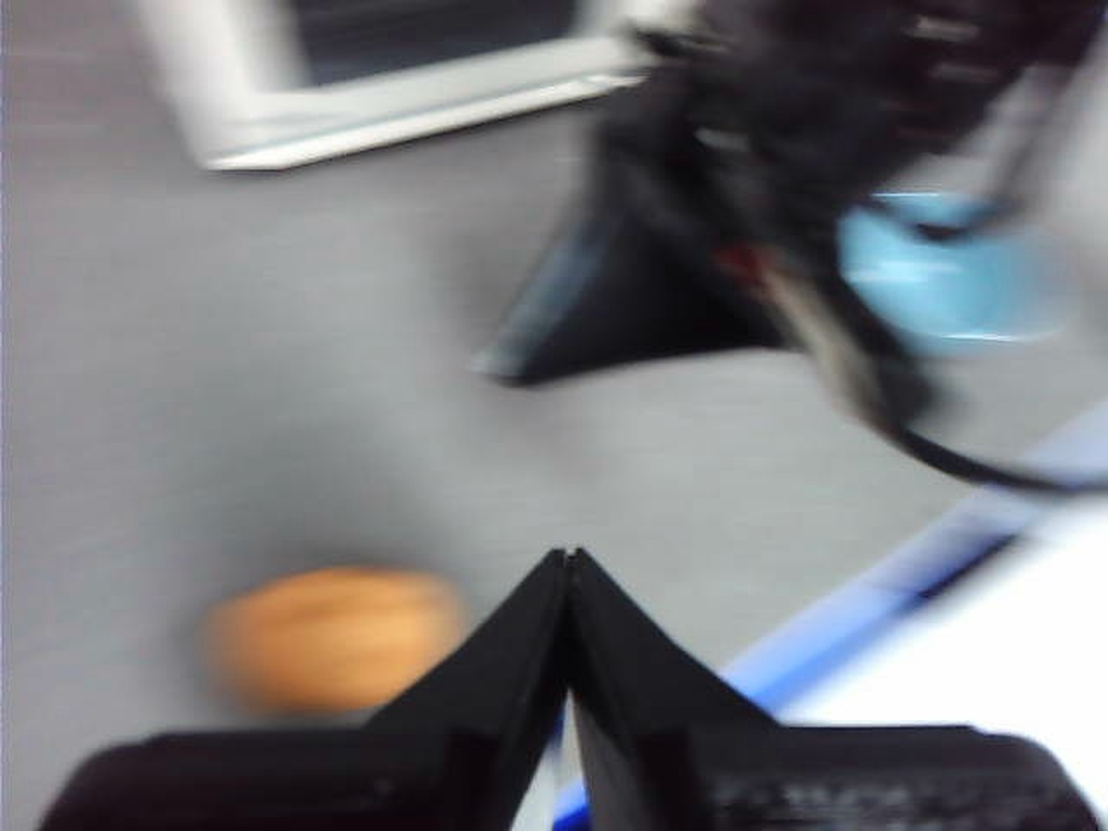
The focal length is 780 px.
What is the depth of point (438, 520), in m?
0.423
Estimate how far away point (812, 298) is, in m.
0.219
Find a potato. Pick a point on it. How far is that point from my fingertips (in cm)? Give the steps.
Where the fingertips would meet: pixel (573, 605), depth ≈ 12.3 cm
Potato: pixel (338, 639), depth ≈ 35.4 cm
Ahead = object depth − fingertip depth = 35.4 − 12.3 = 23.1 cm
Right of the fingertips ≈ -10.4 cm
Down from the fingertips ≈ 7.1 cm
Straight-line distance = √(ahead² + right² + down²) = √(23.1² + (-10.4)² + 7.1²) = 26.3 cm
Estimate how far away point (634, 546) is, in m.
0.429
